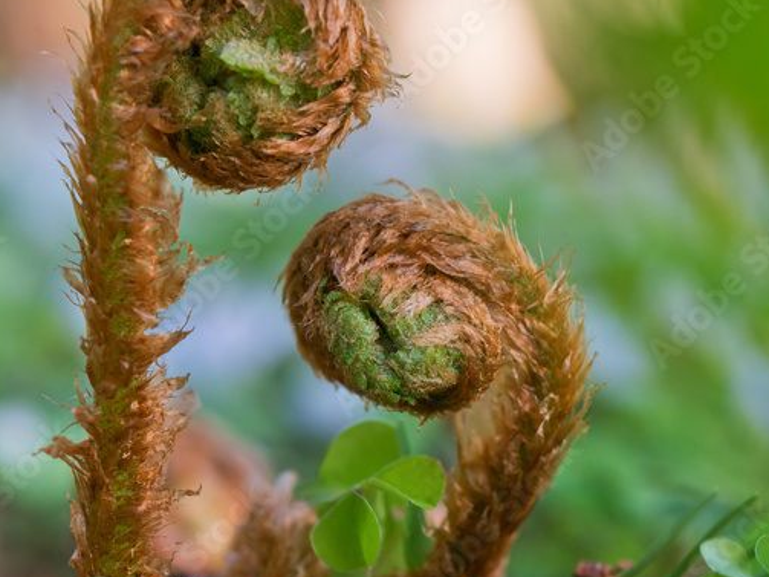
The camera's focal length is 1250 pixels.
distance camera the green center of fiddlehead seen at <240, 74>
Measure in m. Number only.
0.16
